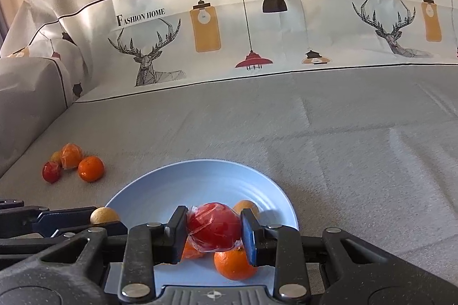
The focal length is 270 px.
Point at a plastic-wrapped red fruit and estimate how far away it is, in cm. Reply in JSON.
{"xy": [213, 225], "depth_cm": 12.6}
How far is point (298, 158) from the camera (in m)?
0.31
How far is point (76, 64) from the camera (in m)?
0.60
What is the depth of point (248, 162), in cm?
32.7
